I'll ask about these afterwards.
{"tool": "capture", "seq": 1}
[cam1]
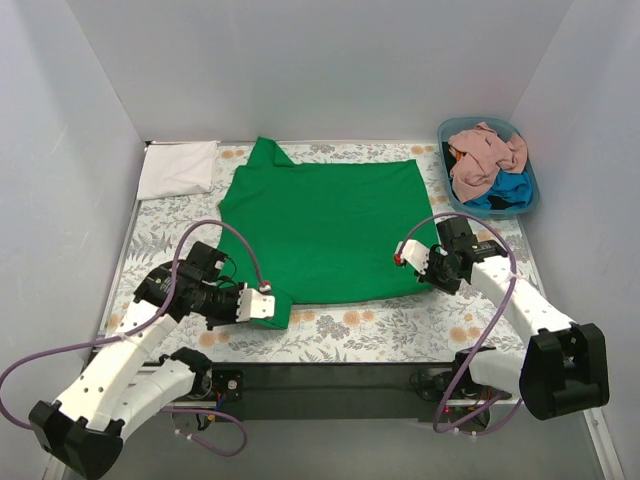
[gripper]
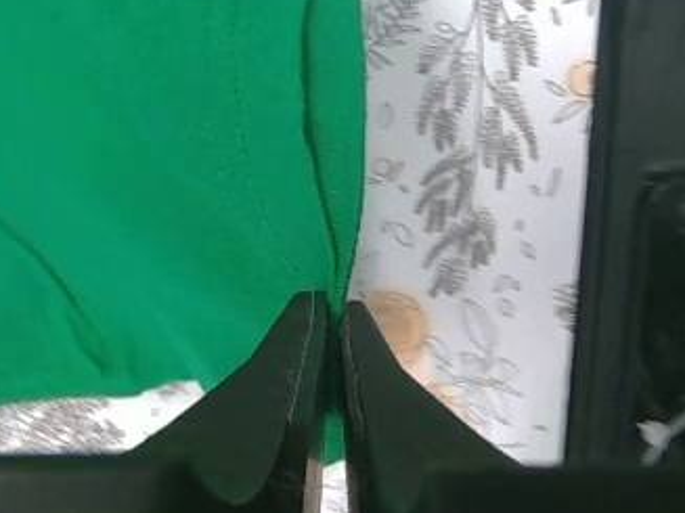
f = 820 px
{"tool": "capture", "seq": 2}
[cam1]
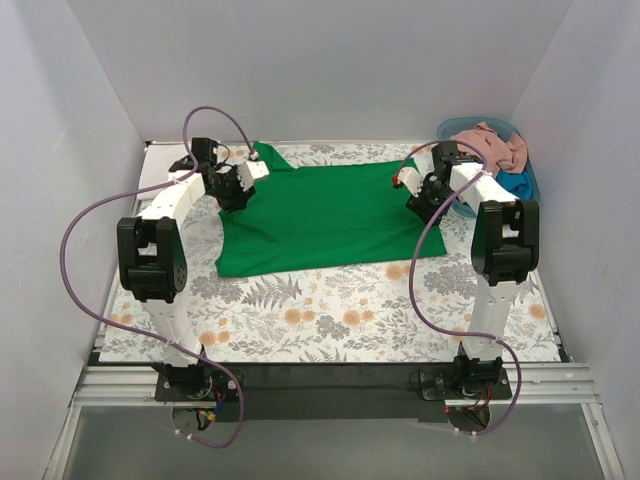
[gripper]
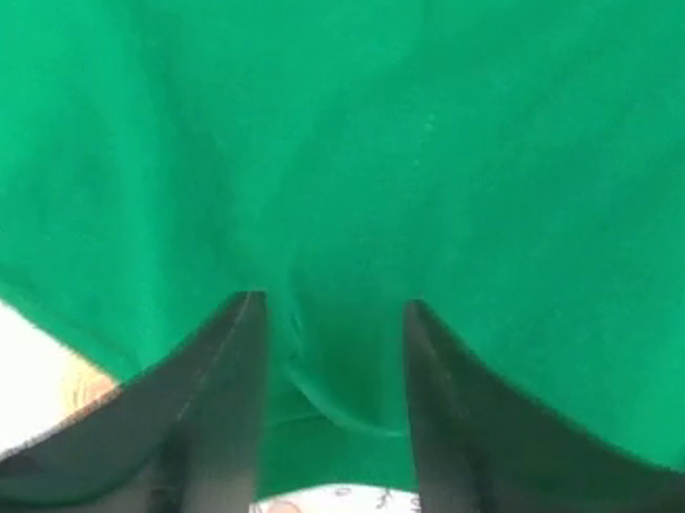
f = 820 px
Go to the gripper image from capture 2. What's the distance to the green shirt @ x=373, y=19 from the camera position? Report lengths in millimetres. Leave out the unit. 202
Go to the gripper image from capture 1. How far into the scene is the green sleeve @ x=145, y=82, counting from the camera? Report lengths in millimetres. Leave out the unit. 239
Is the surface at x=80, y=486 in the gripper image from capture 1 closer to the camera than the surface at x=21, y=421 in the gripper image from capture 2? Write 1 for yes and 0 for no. 1
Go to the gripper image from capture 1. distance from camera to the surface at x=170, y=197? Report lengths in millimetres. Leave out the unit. 248
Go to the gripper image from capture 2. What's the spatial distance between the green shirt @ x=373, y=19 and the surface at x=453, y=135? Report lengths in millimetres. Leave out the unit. 35
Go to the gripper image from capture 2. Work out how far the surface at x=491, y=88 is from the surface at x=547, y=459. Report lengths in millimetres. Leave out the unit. 139
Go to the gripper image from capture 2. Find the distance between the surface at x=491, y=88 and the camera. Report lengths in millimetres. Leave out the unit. 202
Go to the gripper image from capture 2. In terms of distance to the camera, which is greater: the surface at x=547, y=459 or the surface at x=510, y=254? surface at x=510, y=254
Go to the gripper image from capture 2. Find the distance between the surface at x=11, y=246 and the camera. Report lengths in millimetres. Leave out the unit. 236
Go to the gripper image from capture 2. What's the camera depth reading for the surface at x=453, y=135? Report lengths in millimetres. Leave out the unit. 207
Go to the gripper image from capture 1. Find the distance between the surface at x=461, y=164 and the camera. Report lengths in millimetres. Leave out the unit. 257
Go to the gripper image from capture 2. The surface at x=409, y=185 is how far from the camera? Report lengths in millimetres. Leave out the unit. 213
